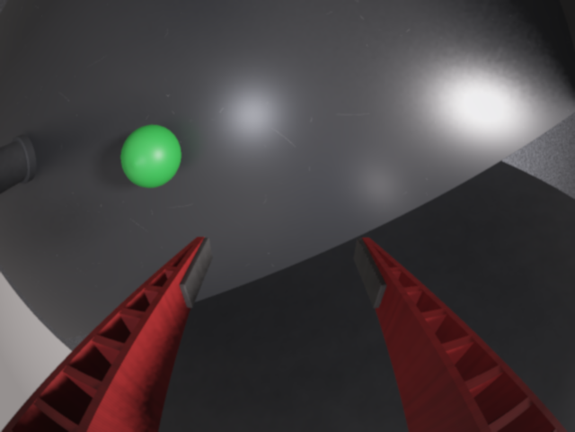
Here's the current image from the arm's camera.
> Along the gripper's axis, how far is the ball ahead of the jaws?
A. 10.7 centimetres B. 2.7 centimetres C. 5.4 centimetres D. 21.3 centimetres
A
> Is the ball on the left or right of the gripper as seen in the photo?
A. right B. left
B
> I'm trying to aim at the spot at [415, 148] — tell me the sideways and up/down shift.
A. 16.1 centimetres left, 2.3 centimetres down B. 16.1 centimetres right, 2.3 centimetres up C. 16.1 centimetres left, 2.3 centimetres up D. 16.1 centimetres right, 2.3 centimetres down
B
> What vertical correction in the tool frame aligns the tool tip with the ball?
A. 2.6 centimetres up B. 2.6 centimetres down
A
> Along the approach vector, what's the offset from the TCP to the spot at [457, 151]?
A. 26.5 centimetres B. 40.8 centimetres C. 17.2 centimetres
C
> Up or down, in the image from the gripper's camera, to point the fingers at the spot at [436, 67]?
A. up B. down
A
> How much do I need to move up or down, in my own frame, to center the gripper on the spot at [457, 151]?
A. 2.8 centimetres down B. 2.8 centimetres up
B
